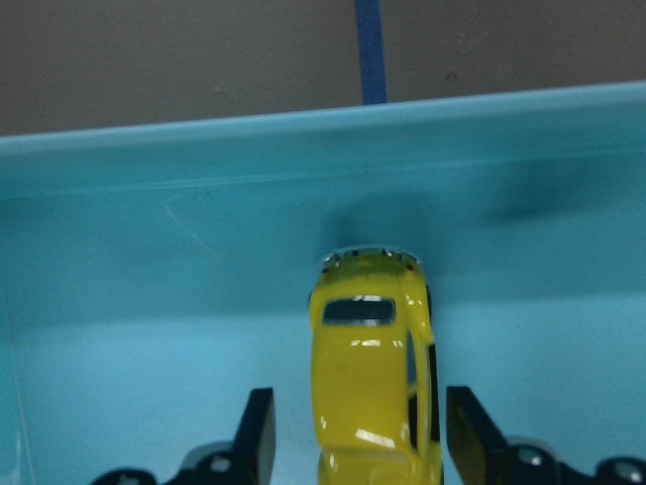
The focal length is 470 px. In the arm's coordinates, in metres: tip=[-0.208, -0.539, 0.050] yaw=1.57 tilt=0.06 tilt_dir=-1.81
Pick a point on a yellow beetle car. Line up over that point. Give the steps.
Yellow beetle car: at (375, 409)
Going straight down, the gripper lands at: (360, 414)
Error right in the picture ≈ 0.005 m
Error up in the picture ≈ 0.003 m
Picture right, in the arm's axes = (cos(yaw), sin(yaw)) = (cos(1.57), sin(1.57)) = (0.001, 1.000)
Picture up, in the arm's axes = (-sin(yaw), cos(yaw)) = (-1.000, 0.001)
Move = error right × picture right + error up × picture up = 0.005 × (0.001, 1.000) + 0.003 × (-1.000, 0.001) = (-0.003, 0.005) m
Goal = tip + move = (-0.208, -0.539) + (-0.003, 0.005) = (-0.211, -0.534) m
Distance to move = √((-0.003)² + 0.005²) = 0.006 m
Lined up before moving (within 0.02 m)? 0.006 < 0.02, so yes
